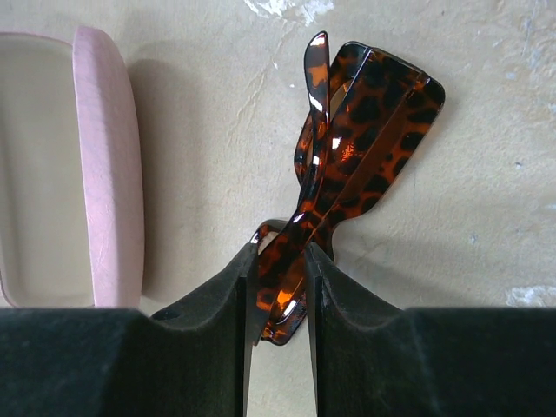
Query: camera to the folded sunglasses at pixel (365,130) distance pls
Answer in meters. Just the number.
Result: 0.124
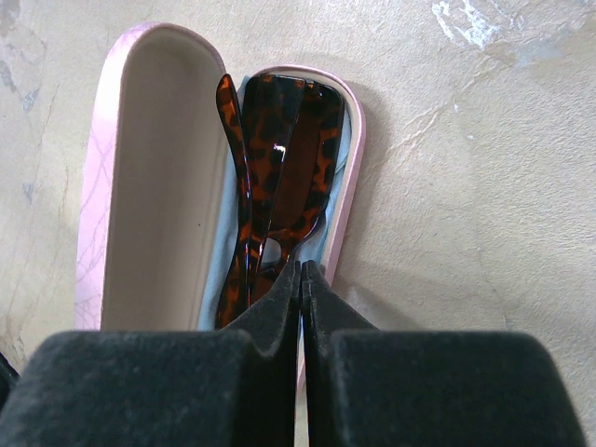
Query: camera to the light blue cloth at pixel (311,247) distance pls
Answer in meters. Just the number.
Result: 0.152
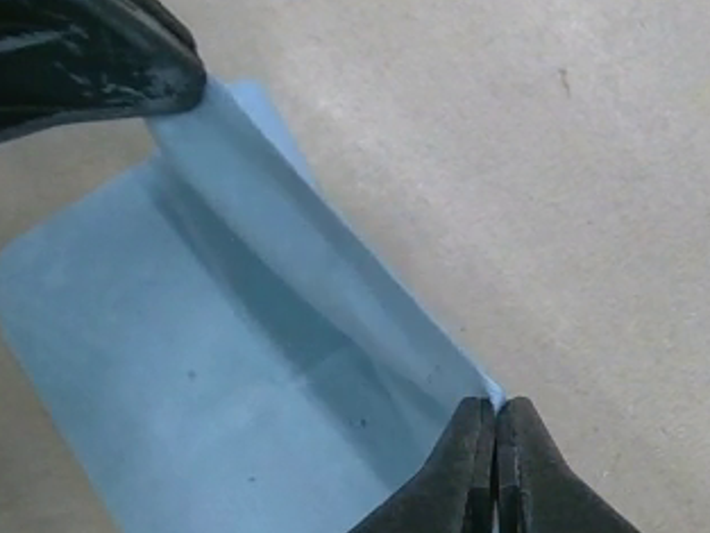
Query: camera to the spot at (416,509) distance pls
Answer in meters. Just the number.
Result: 0.095
